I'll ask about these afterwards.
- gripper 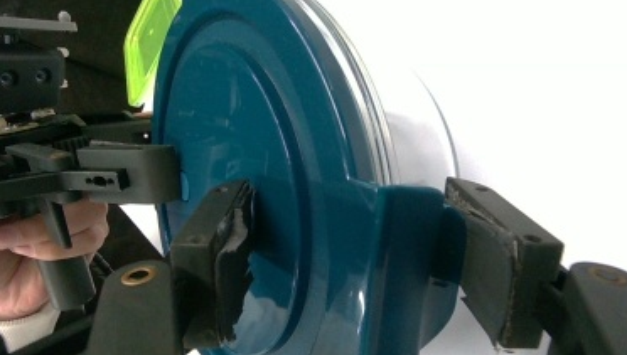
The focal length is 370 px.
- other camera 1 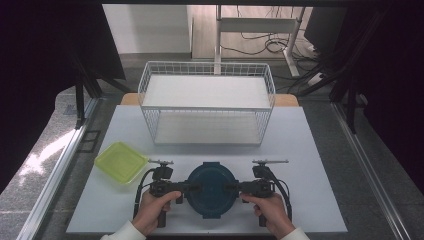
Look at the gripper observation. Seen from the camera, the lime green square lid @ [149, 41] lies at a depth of forty centimetres.
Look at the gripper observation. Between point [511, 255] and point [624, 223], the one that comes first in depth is point [511, 255].
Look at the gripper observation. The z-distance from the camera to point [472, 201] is eight centimetres.
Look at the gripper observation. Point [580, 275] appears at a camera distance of six centimetres.
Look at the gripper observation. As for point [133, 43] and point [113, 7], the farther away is point [113, 7].
